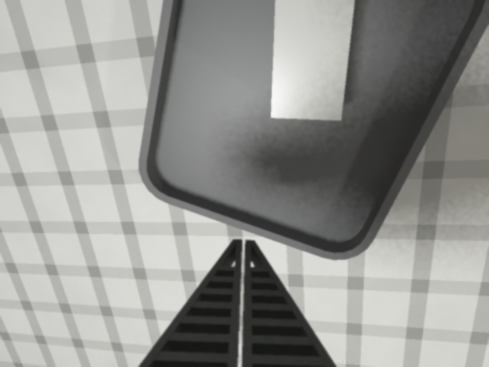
The gripper's remaining advance to be level with the block near x=310, y=58 is 19 millimeters.
Measured from the fingertips in the gripper frame, the tray near x=298, y=161 lies 25 millimeters right, 17 millimeters up and 45 millimeters forward.
Projected onto the approach axis, the distance from the fingertips to the surface at x=107, y=1 comes to 65 millimeters.
The lateral offset of the surface at x=107, y=1 from the gripper fingertips is 61 millimeters left.
Only counting the approach direction, the surface at x=348, y=26 is forward of the fingertip plane by 17 millimeters.
The separation between the fingertips and the surface at x=257, y=137 measures 56 millimeters.
The end effector points straight at the block near x=310, y=58 after shifting 23 millimeters right and 63 millimeters up.
With respect to the fingers, the surface at x=348, y=26 is located on the right.
